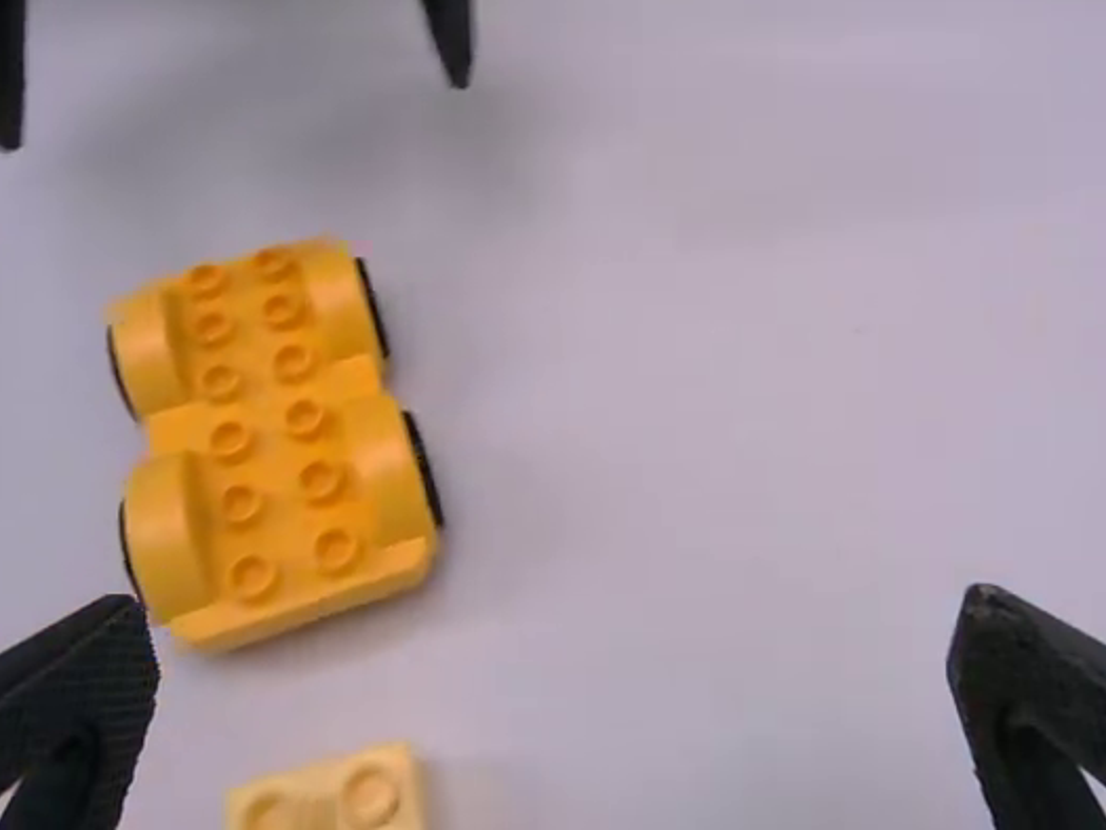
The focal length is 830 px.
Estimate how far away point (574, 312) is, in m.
0.224
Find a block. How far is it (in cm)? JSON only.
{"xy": [329, 793], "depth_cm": 13.6}
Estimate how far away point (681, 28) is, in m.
0.308
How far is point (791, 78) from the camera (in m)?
0.289
